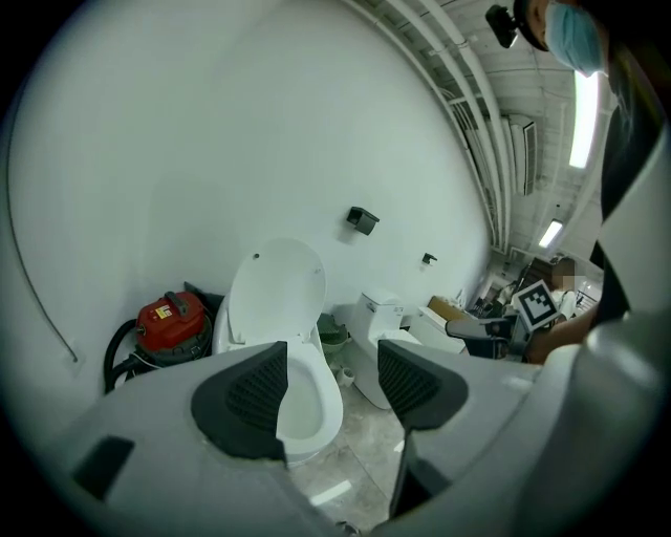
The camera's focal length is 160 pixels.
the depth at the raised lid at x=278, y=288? 22.9 inches
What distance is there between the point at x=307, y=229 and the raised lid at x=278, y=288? 17.6 inches
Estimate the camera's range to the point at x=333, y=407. 16.1 inches
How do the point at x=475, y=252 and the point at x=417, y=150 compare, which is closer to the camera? the point at x=417, y=150
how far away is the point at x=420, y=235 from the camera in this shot 58.1 inches
